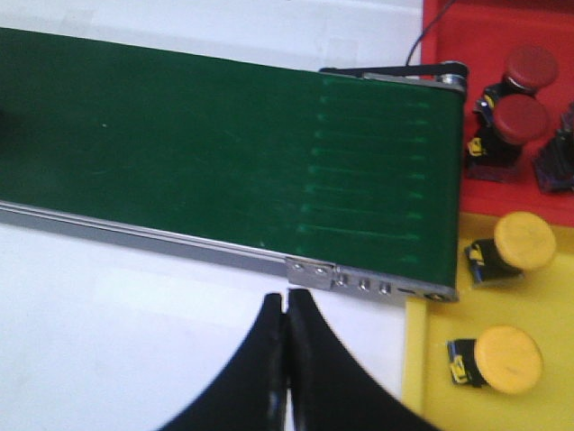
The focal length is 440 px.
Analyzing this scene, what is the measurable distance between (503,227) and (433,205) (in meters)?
0.04

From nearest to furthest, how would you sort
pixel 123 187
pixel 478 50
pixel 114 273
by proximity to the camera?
pixel 123 187, pixel 114 273, pixel 478 50

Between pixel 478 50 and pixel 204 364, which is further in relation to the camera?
pixel 478 50

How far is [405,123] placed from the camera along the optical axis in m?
0.33

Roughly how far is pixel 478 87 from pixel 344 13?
156mm

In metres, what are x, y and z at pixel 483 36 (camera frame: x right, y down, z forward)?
(0.195, -0.178, 0.442)

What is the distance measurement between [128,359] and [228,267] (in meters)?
0.10

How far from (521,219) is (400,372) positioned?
14.1 centimetres

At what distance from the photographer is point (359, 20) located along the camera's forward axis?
45.7 cm

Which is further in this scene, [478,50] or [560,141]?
[478,50]

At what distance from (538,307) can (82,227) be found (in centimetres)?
37.9

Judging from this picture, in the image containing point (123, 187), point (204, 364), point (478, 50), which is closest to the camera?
point (123, 187)

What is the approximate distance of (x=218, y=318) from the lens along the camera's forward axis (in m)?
0.36

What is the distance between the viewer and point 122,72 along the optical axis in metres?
0.35

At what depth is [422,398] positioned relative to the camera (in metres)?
0.30

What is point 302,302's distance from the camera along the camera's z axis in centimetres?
10.5

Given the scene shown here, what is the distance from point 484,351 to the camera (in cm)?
26.7

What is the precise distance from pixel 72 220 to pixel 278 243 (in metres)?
0.15

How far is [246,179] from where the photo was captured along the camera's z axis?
0.32 m

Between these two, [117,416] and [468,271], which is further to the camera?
[468,271]

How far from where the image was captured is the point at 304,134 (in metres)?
0.33

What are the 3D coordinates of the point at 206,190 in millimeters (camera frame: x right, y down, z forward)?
(-57, -18, 315)

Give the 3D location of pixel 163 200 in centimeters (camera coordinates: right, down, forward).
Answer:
(-8.7, -1.1, 31.3)
